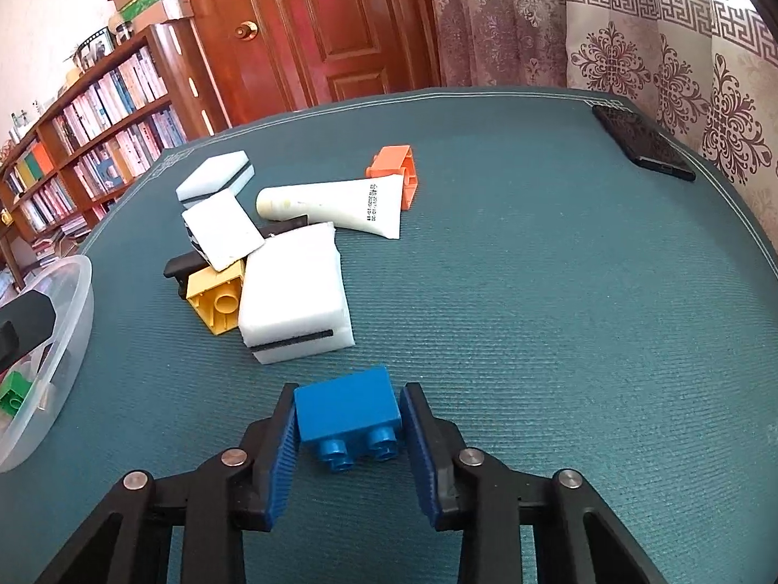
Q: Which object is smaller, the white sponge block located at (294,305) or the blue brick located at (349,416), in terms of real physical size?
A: the blue brick
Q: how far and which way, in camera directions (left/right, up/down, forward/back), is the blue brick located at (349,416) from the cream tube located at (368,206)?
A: left by 1.1 cm / down by 9.1 cm / back by 8.9 cm
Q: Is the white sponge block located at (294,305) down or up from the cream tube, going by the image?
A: down
